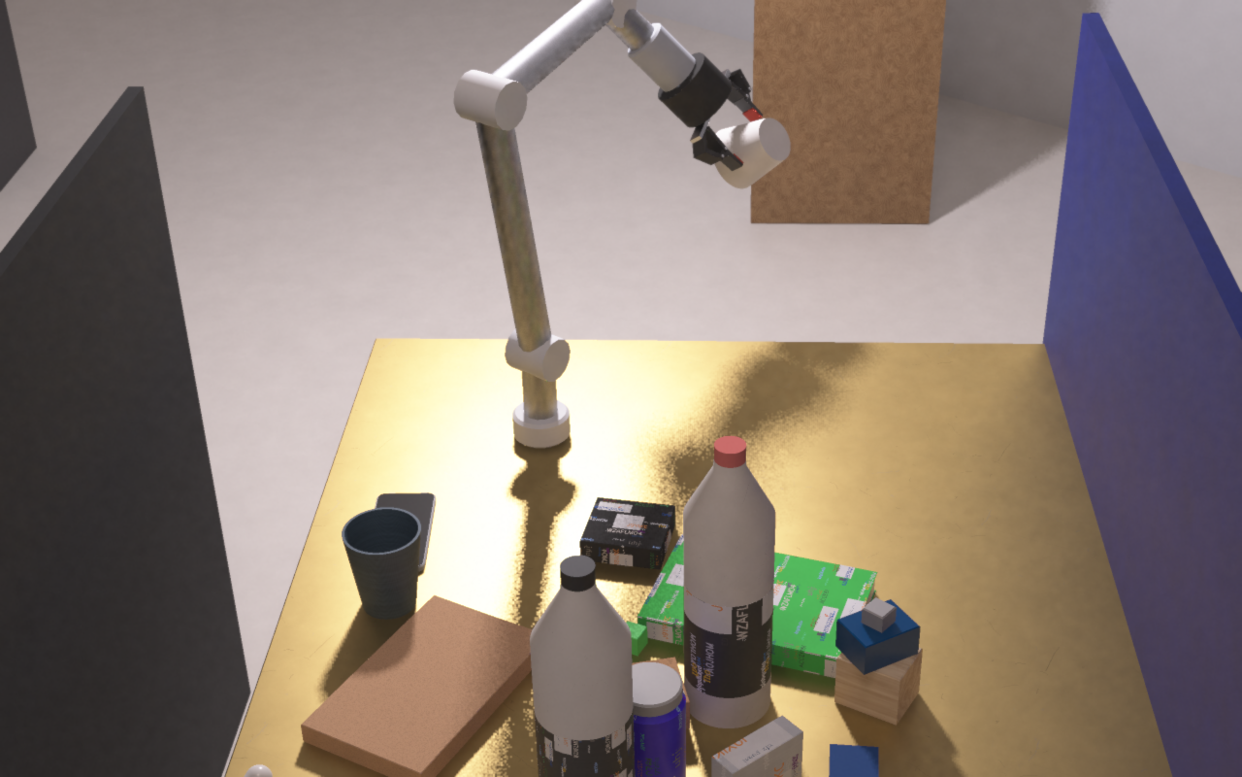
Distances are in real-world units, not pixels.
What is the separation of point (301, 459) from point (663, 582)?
1.603m

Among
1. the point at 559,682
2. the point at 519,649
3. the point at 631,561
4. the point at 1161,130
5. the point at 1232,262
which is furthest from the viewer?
the point at 1161,130

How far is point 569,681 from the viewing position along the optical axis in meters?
1.480

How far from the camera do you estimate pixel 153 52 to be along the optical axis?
523.4 cm

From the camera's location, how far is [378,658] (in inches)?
71.34

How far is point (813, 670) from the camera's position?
1.811 m

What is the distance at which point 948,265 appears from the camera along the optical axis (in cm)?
397.4

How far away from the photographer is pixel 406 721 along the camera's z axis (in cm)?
173.1

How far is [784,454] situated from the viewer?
2.157 meters

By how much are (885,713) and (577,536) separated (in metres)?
0.447

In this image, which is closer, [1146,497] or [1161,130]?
[1146,497]

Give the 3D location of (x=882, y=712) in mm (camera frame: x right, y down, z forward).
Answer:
(261, 323, 1744)

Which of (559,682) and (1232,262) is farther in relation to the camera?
(1232,262)

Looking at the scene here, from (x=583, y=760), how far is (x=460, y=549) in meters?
0.524

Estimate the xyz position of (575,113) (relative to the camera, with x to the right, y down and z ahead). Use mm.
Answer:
(-123, -751, 4772)

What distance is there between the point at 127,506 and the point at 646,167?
245.9 centimetres

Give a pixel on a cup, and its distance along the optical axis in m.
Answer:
(754, 150), 2.360 m

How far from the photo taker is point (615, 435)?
220.1cm
